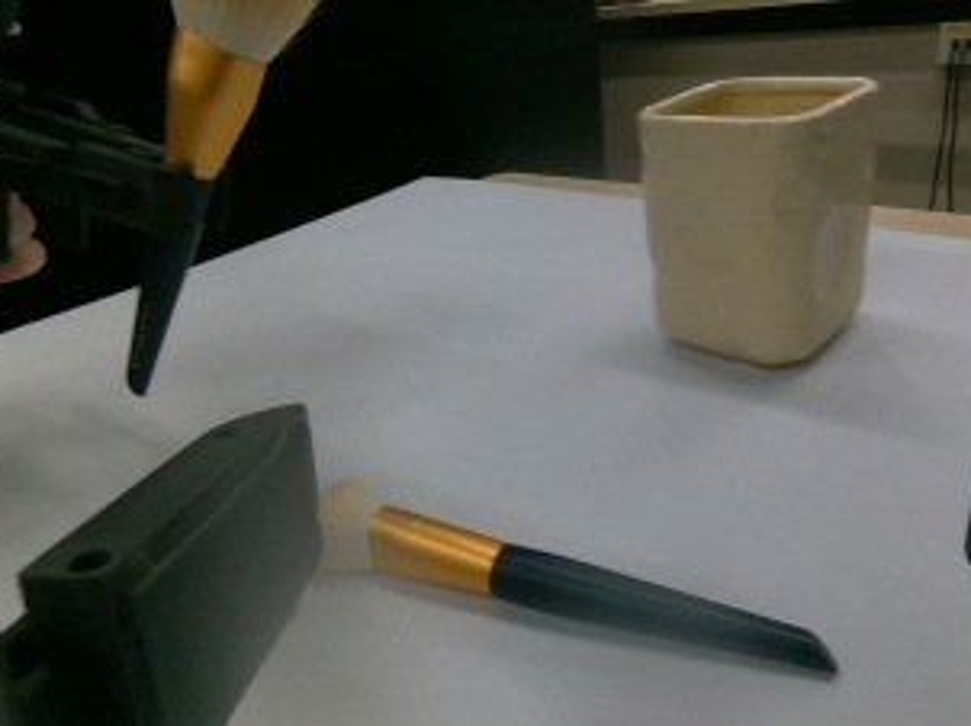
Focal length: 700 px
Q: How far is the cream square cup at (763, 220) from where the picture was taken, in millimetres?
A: 271 mm
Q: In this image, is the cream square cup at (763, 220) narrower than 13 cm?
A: yep
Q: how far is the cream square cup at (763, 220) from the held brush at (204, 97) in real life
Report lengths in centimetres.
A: 20.1 cm
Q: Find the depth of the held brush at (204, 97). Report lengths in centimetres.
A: 22.7 cm
